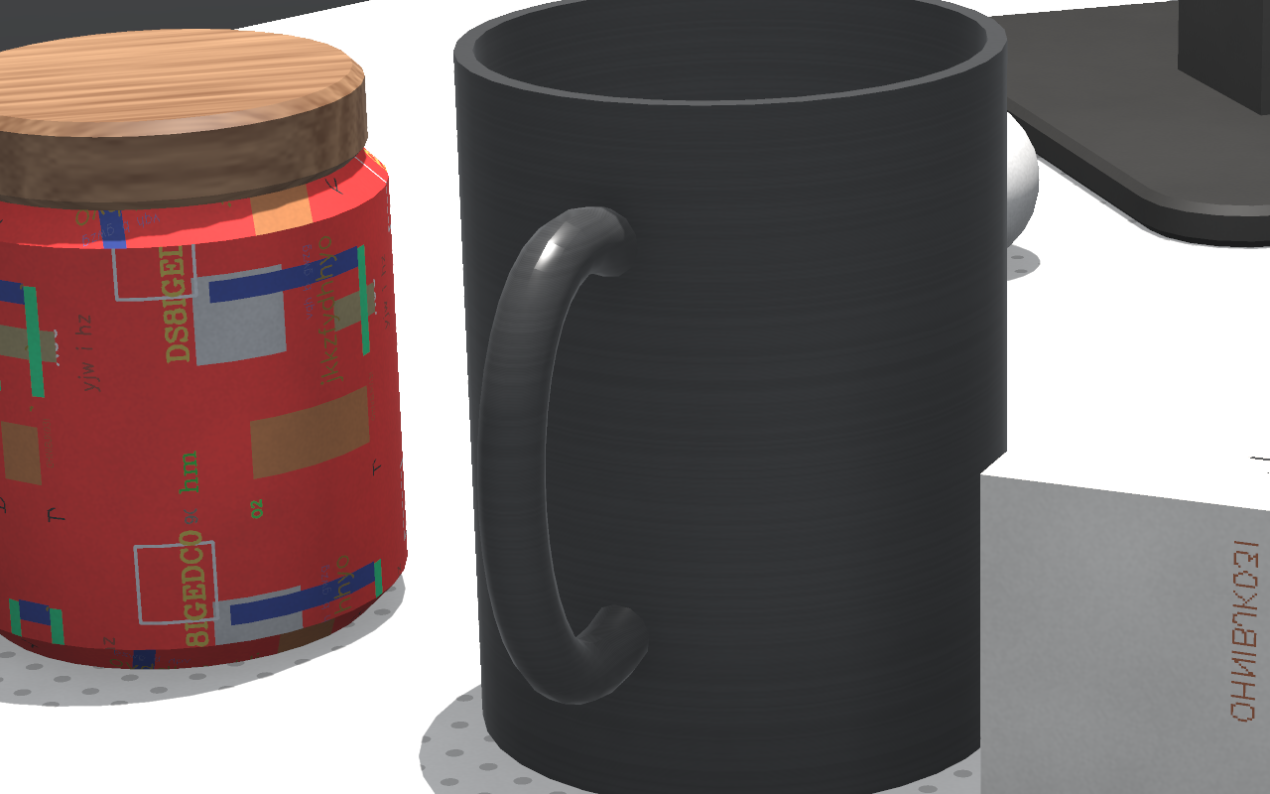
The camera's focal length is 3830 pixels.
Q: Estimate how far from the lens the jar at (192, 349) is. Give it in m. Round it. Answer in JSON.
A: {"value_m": 0.63}
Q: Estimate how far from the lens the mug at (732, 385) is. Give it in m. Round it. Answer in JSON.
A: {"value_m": 0.57}
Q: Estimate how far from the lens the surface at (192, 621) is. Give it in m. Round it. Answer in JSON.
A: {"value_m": 0.65}
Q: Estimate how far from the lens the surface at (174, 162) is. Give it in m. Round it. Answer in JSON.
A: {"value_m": 0.63}
